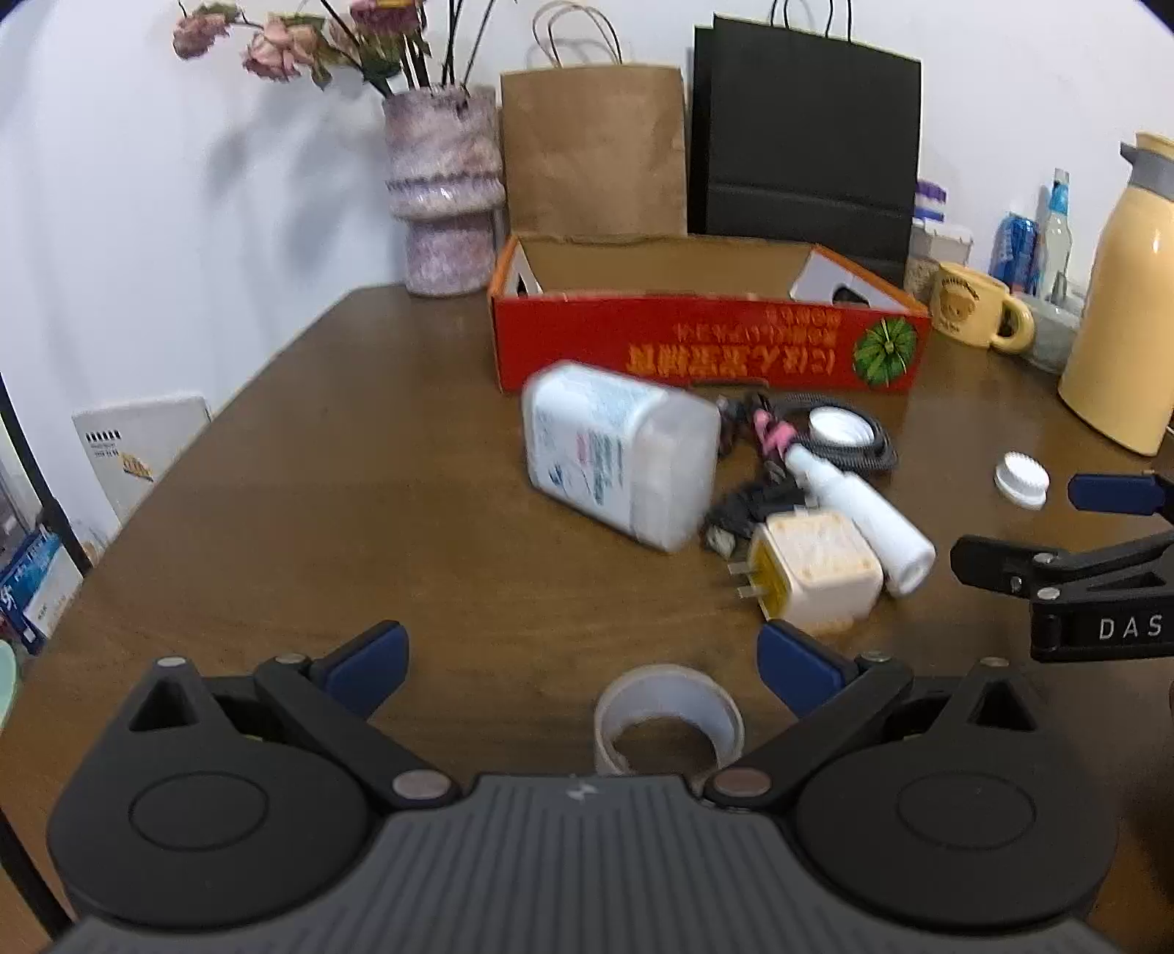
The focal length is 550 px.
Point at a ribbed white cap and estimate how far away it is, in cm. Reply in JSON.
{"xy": [1022, 479], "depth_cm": 26.5}
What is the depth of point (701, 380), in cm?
37.4
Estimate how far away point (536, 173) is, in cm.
54.8
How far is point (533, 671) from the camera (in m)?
0.195
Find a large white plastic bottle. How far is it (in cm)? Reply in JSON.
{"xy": [617, 456], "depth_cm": 22.7}
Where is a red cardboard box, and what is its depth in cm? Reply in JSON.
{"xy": [705, 342], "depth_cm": 35.5}
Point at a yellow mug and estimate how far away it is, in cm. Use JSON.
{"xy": [969, 305], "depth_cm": 48.4}
